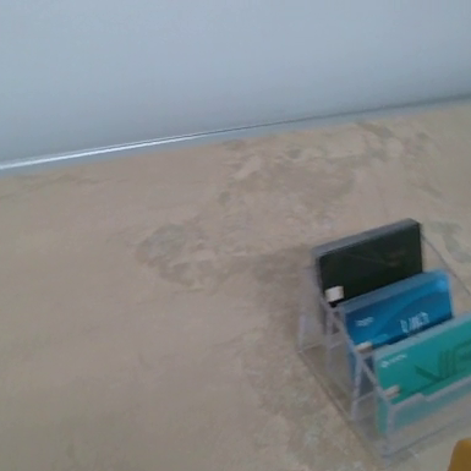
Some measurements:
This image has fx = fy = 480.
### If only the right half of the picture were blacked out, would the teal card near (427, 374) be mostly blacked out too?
yes

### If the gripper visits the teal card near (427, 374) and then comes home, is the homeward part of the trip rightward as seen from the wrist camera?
no

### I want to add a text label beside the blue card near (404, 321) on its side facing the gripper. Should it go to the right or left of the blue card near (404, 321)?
left

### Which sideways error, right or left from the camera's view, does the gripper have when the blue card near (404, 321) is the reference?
left

